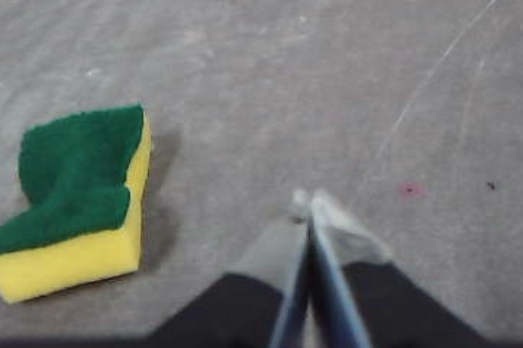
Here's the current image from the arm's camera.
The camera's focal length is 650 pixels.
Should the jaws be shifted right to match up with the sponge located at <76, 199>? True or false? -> False.
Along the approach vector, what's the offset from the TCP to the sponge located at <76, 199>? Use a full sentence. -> Ignoring sideways offset, the sponge located at <76, 199> is ahead of the fingertips along the gripper's pointing direction by 14.4 centimetres.
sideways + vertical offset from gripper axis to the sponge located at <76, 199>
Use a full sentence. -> To line the gripper up with the sponge located at <76, 199> in its own frame, it should move 10.7 centimetres left and 8.3 centimetres down.
